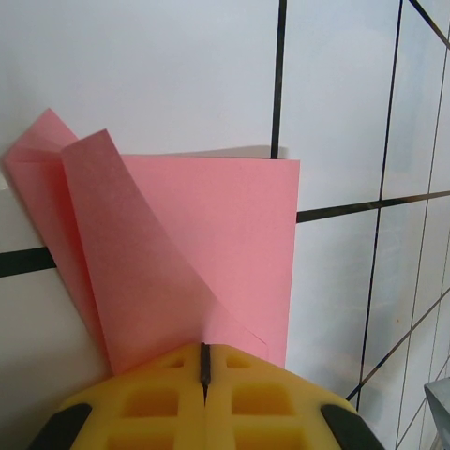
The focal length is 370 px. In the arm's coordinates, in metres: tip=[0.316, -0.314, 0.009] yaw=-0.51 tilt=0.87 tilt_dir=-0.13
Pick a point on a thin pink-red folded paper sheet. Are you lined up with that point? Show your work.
Thin pink-red folded paper sheet: at (211, 245)
Where the gripper would land, going straight down: (193, 356)
Gap right in the picture ≈ 0.004 m
Gap up in the picture ≈ 0.030 m
Picture right, in the arm's axes = (cos(yaw), sin(yaw)) = (cos(-0.51), sin(-0.51)) = (0.873, -0.488)
Picture up, in the arm's axes = (-sin(yaw), cos(yaw)) = (0.488, 0.873)
Move = gap right · picture right + gap up · picture up = 0.004 · (0.873, -0.488) + 0.030 · (0.488, 0.873) = (0.018, 0.024) m
New position = tip + move = (0.316, -0.314) + (0.018, 0.024) = (0.334, -0.290) m
Length of the move = √(0.018² + 0.024²) = 0.030 m
Lined up (within 0.02 m)? 0.030 ≥ 0.02, so no
